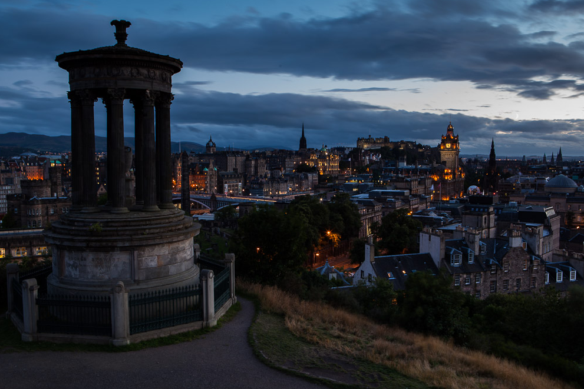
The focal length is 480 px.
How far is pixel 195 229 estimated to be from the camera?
17.6 m

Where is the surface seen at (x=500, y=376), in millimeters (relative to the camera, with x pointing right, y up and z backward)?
(6134, -5356, -14210)

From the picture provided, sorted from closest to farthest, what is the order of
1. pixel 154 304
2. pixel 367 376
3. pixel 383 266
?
1. pixel 367 376
2. pixel 154 304
3. pixel 383 266

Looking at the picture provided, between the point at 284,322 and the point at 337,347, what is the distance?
110 inches

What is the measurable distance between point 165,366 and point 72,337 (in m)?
3.44

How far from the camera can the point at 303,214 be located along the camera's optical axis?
62.4 meters

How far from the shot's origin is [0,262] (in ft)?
77.4

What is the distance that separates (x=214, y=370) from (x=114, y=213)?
274 inches

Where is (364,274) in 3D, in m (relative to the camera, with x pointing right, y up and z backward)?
(6.16, -6.81, -41.00)

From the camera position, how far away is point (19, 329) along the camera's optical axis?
592 inches

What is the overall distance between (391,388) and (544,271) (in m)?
37.3

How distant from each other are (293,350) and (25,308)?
8048 millimetres

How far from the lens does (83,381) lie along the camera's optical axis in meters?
11.8

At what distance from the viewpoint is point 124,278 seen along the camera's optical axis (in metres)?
15.9

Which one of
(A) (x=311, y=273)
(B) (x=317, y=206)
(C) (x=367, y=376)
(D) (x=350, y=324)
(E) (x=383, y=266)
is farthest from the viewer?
(B) (x=317, y=206)

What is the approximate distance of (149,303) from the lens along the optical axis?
1485cm

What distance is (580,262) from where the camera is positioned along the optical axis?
1820 inches

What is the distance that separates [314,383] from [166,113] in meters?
11.6

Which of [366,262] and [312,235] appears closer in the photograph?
[366,262]

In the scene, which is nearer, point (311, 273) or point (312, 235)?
point (311, 273)

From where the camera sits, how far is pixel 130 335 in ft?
46.7

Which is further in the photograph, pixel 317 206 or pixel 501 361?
pixel 317 206

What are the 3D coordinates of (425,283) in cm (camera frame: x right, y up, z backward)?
(599, -401, -2173)
